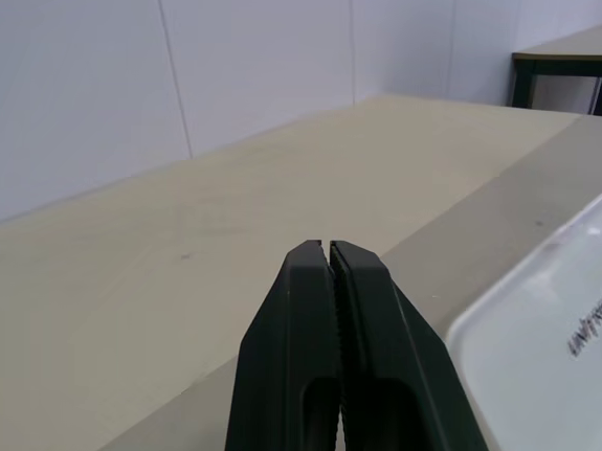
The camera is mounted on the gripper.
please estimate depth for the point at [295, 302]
around 6.8 cm
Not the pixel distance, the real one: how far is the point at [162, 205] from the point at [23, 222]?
around 14.4 cm
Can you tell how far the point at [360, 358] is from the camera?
around 6.3 cm
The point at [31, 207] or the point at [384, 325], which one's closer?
the point at [384, 325]
